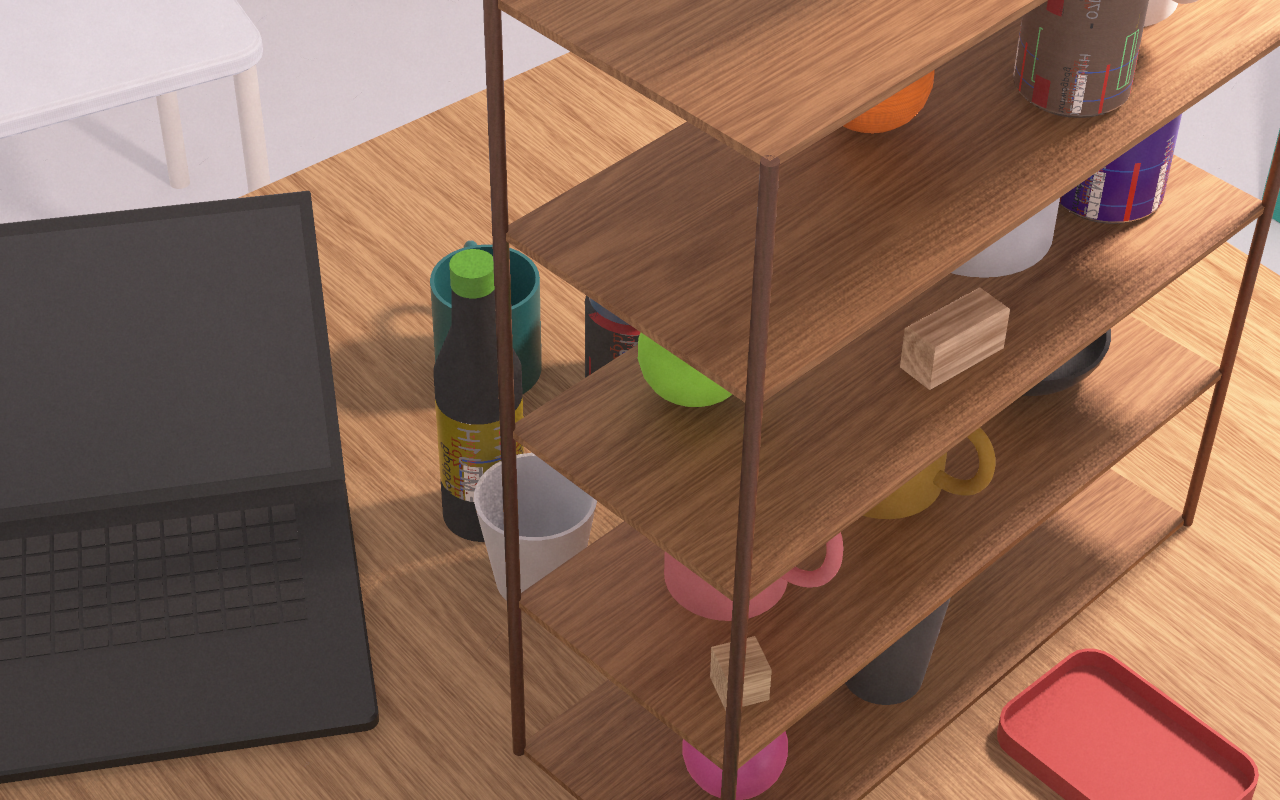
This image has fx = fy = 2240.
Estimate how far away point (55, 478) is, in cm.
158.8
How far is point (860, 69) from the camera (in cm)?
102.7
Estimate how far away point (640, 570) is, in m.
1.376
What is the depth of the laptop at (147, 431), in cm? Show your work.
Actual size ≈ 39.0 cm
Endpoints: (119, 211), (190, 755)
Apparent size = √((190 − 119)² + (755 − 211)²) = 549 px
Distance from the camera = focal length × actual size ÷ apparent size = 2240 × 39.0 ÷ 549 = 159.1 cm
